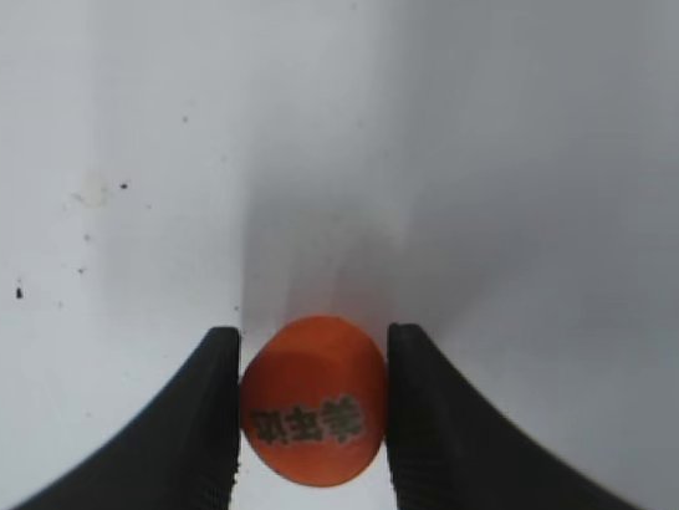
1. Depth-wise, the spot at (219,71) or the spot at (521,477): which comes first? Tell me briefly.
The spot at (521,477), it seems.
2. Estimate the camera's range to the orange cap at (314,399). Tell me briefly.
4.5 inches from the camera.
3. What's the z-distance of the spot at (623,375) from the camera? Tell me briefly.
Estimated at 4.8 inches.
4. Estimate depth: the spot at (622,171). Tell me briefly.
That's 4.4 inches.
